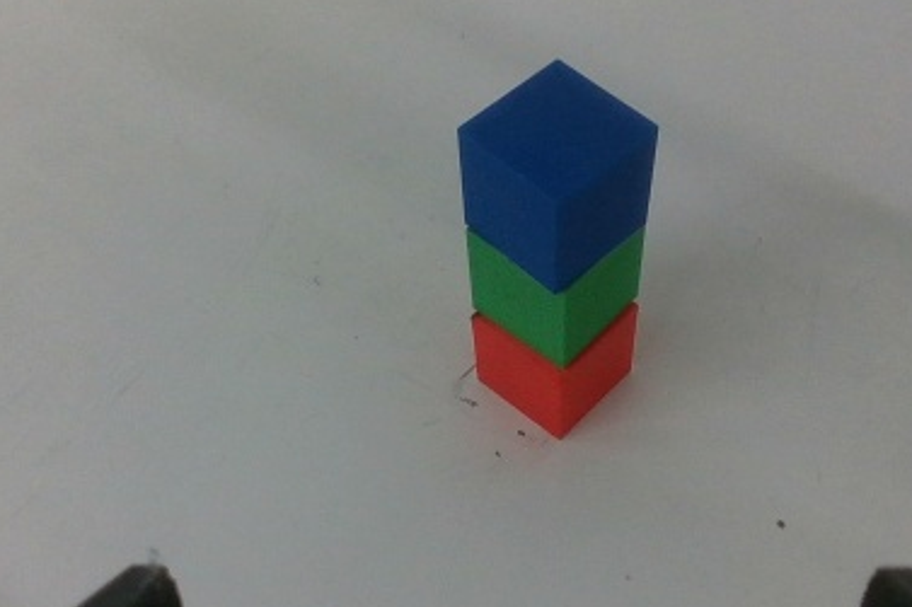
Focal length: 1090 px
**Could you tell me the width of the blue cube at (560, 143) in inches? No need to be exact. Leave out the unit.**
3

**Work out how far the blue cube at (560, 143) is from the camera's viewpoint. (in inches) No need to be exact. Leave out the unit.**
14

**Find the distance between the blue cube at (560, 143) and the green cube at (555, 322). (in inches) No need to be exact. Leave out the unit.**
3

